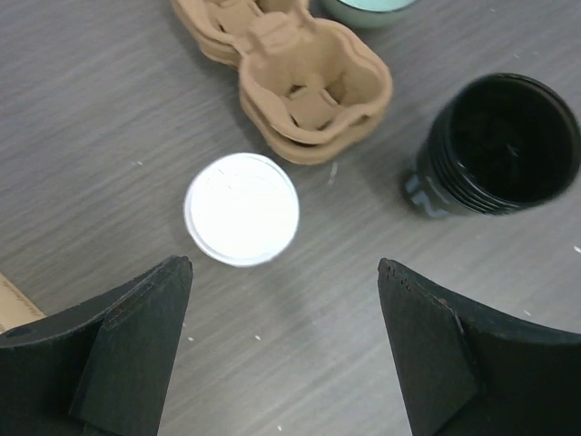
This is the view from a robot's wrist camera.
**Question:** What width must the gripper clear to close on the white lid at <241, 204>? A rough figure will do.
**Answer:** around 87 mm

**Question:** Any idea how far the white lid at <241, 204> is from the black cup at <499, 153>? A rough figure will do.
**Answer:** around 199 mm

